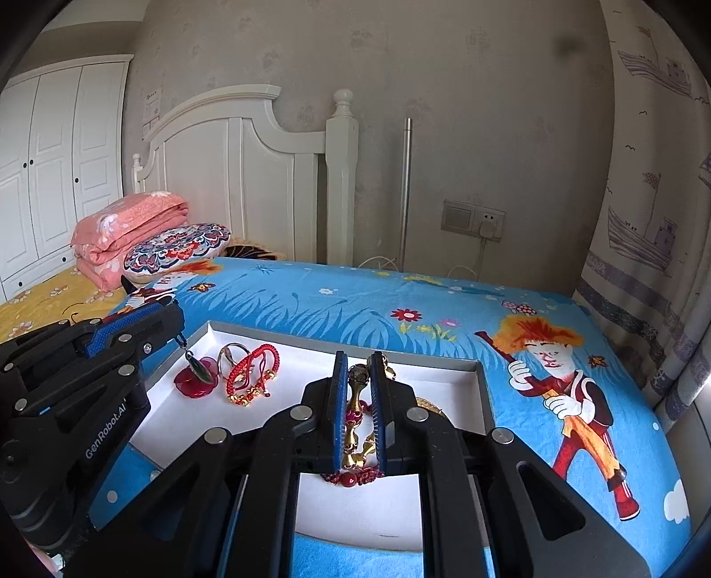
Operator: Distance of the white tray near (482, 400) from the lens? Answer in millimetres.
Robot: 204
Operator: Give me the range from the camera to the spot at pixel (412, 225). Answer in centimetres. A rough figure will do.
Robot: 77
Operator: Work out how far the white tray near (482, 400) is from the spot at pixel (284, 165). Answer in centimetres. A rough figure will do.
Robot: 85
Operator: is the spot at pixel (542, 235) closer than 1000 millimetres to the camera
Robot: yes
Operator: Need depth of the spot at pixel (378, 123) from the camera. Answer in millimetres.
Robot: 679
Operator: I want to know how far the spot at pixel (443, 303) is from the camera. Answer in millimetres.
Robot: 395
